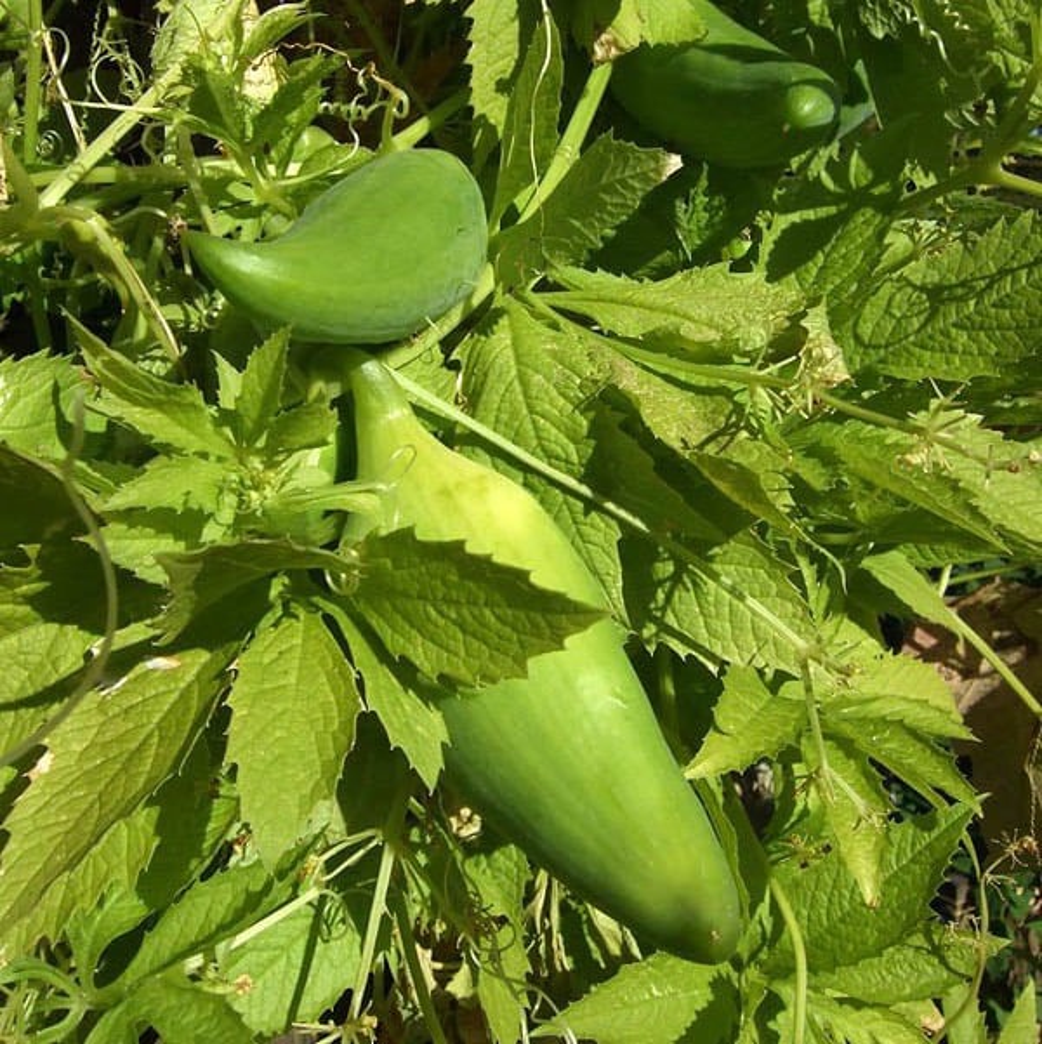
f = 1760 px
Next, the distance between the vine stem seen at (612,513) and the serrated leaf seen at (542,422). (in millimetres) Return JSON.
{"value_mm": 26}
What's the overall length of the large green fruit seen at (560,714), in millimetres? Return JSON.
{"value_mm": 145}
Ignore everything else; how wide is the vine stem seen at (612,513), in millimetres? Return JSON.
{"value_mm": 3}
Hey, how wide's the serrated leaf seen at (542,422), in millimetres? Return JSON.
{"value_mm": 30}
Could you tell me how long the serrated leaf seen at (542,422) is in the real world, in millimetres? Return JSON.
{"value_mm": 76}
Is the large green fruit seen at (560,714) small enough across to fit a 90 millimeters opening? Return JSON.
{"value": true}
